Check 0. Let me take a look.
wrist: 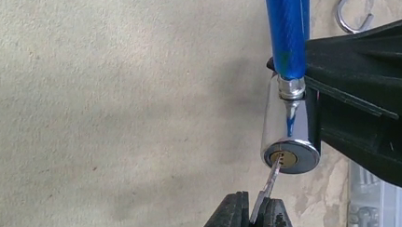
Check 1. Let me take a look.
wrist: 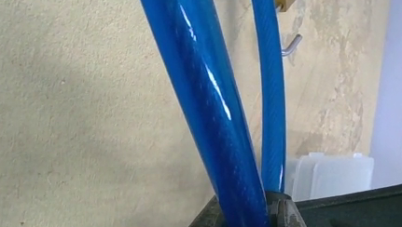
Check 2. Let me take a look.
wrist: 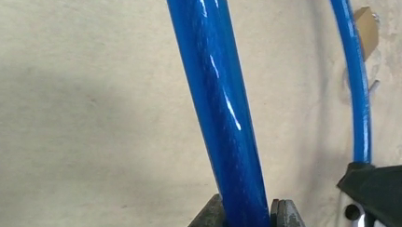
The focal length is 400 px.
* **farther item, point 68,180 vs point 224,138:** Point 68,180.
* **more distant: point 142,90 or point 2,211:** Point 142,90.
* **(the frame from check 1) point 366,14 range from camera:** 49 centimeters.
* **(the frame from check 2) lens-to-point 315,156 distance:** 29 centimeters.
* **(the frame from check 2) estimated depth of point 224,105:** 9 centimeters.
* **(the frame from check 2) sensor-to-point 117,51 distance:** 18 centimeters.
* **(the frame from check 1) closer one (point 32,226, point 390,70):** Point 32,226.
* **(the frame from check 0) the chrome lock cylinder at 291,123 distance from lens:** 16 centimeters.
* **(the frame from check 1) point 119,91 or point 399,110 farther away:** Point 399,110.
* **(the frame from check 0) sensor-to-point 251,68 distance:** 24 centimeters.
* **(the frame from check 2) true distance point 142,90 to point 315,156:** 16 centimeters.
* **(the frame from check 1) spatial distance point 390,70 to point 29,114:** 62 centimeters.
